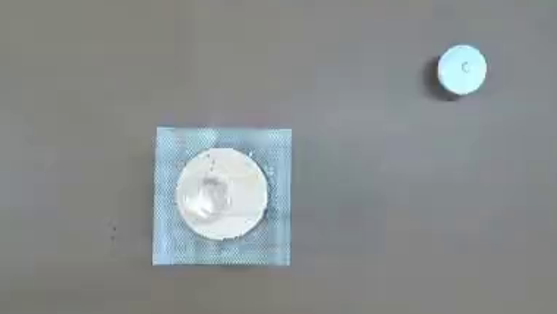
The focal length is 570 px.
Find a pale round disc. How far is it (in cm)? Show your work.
Location: (220, 195)
Opposite edges: (176, 194), (267, 194)
Span in pixels = 267 − 176 = 91 px
Real span ≈ 8.2 cm
Distance = focal length × real span / span in pixels = 570 × 8.2 / 91 = 51.4 cm
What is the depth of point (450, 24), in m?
0.63
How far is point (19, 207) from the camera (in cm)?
65.2
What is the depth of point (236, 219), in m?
0.51
